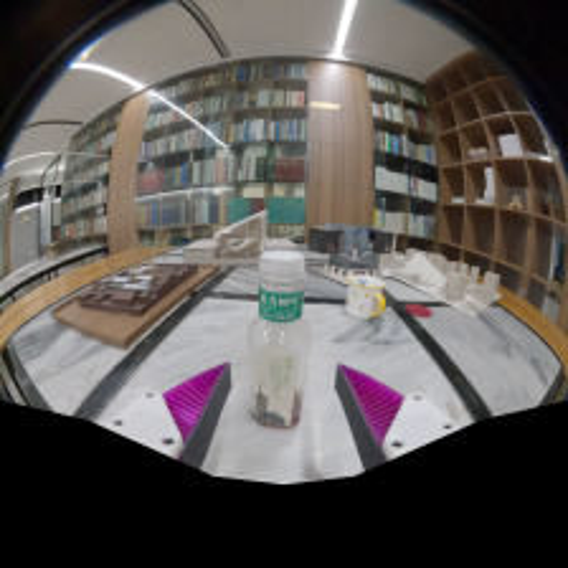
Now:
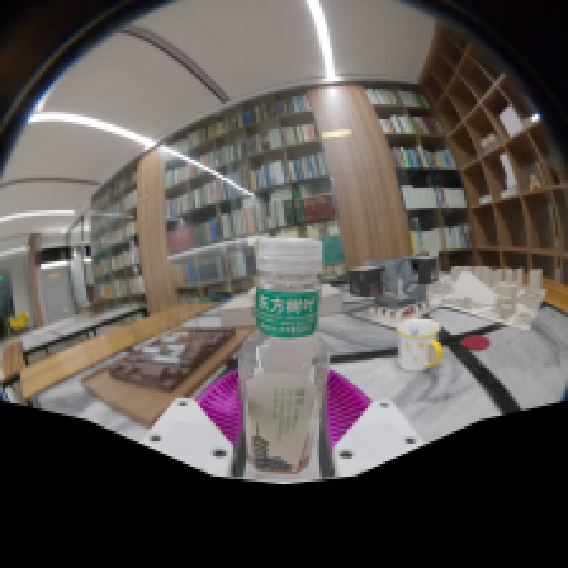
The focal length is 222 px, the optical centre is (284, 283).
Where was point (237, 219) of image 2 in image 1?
[208, 168]
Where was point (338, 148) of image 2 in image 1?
[323, 118]
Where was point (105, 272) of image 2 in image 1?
[71, 212]
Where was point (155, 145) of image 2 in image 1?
[144, 89]
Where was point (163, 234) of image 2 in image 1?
[134, 175]
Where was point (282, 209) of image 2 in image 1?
[254, 164]
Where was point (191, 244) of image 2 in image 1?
[159, 187]
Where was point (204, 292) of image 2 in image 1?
[164, 236]
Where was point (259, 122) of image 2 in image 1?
[252, 81]
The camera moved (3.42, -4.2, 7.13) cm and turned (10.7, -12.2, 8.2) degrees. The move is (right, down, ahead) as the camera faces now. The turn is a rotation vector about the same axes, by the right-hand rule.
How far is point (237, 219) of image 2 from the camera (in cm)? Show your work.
Same point in image 1: (208, 168)
Lens distortion: too large to triangulate
Depth ~ 250.9 cm
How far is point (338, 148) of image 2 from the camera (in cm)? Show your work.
Same point in image 1: (323, 118)
Lens distortion: too large to triangulate
Depth ~ 210.8 cm
